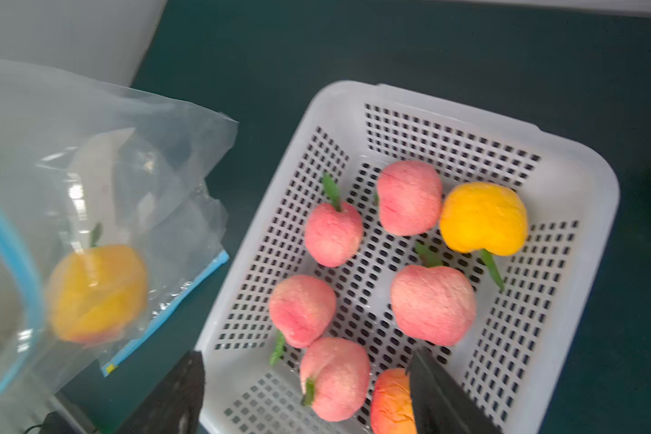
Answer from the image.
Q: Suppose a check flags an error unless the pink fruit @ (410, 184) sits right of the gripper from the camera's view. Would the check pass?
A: Yes.
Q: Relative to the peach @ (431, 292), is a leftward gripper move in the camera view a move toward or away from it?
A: Away from.
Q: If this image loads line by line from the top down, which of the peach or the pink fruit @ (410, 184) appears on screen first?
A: The pink fruit.
